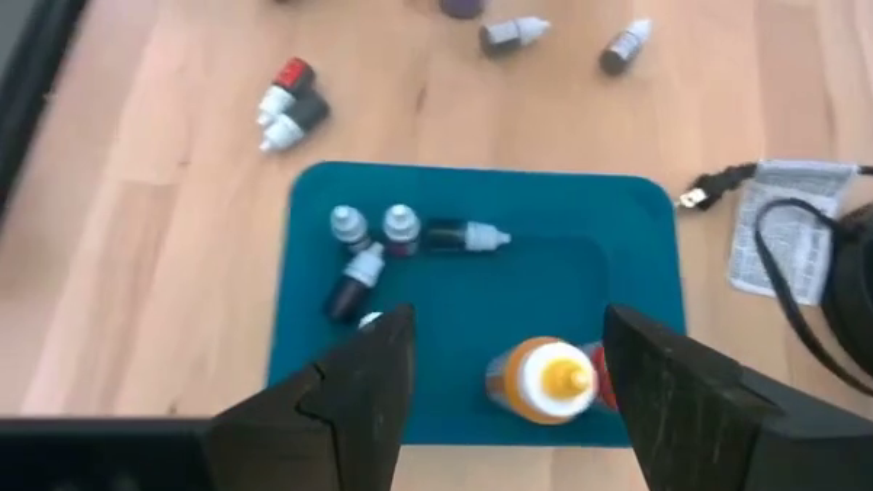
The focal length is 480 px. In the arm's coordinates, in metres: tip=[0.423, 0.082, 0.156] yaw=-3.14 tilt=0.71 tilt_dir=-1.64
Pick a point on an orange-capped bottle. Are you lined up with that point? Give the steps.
Orange-capped bottle: pixel (541, 379)
Going straight down, the gripper lands at: (470, 395)
Offset right in the picture ≈ 0.020 m
Offset up in the picture ≈ -0.002 m
Picture right, in the arm's axes = (cos(yaw), sin(yaw)) = (cos(-3.14), sin(-3.14)) = (-1.000, -0.002)
Picture up, in the arm's axes = (-sin(yaw), cos(yaw)) = (0.002, -1.000)
Move = offset right × picture right + offset up × picture up = 0.020 × (-1.000, -0.002) + (-0.002) × (0.002, -1.000) = (-0.020, 0.002) m
Target = tip + move = (0.423, 0.082) + (-0.020, 0.002) = (0.403, 0.084) m
Length of the move = √((-0.020)² + 0.002²) = 0.02010 m
Lined up (within 0.02 m)? 0.02010 ≥ 0.02, so no
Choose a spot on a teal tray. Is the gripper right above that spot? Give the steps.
Teal tray: pixel (480, 313)
Going straight down, the gripper lands at: (470, 395)
Offset right in the picture ≈ 0.005 m
Offset up in the picture ≈ 0.045 m
Picture right, in the arm's axes = (cos(yaw), sin(yaw)) = (cos(-3.14), sin(-3.14)) = (-1.000, -0.002)
Picture up, in the arm's axes = (-sin(yaw), cos(yaw)) = (0.002, -1.000)
Move = offset right × picture right + offset up × picture up = 0.005 × (-1.000, -0.002) + 0.045 × (0.002, -1.000) = (-0.005, -0.045) m
Target = tip + move = (0.423, 0.082) + (-0.005, -0.045) = (0.418, 0.037) m
Length of the move = √((-0.005)² + (-0.045)²) = 0.045 m
Lined up (within 0.02 m)? 0.045 ≥ 0.02, so no
